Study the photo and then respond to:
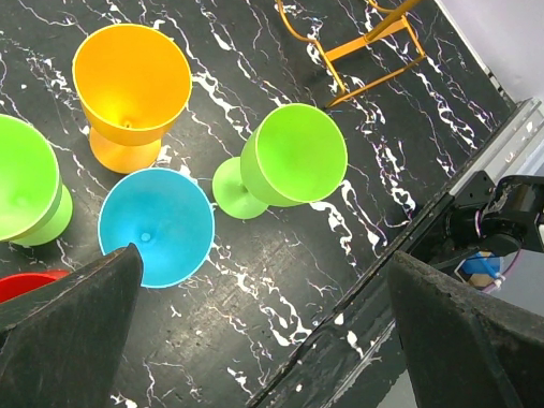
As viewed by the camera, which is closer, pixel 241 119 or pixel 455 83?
pixel 241 119

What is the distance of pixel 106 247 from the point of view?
0.300 meters

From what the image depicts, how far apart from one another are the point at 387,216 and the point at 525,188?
0.163 meters

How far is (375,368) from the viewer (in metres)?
0.527

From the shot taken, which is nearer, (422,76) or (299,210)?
(299,210)

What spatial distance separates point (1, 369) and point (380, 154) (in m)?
0.549

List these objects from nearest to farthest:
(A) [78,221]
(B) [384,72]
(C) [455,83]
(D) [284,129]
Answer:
(D) [284,129], (A) [78,221], (B) [384,72], (C) [455,83]

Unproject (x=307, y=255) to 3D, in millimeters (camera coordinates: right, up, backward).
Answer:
(43, -62, -515)

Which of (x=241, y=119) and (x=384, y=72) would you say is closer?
(x=241, y=119)

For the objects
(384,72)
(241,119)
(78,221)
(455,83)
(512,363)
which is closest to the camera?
(512,363)

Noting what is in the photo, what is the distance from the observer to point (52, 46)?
1.443ft

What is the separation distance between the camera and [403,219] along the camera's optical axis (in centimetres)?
57.5

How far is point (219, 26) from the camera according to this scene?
51.4 cm

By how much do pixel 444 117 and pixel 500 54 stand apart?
0.175 meters

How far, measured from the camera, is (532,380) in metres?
0.067

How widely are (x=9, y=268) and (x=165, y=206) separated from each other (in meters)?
0.175

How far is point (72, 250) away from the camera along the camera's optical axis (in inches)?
16.57

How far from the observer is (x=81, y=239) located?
0.425m

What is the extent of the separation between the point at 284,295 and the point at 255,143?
0.757 ft

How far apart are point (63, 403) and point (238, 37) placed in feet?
1.629

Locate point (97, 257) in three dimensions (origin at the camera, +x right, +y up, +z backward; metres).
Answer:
(-0.180, -0.054, -0.429)

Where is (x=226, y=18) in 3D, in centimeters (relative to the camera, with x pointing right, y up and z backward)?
(-5.6, 23.0, -51.9)

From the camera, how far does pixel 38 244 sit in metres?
0.410
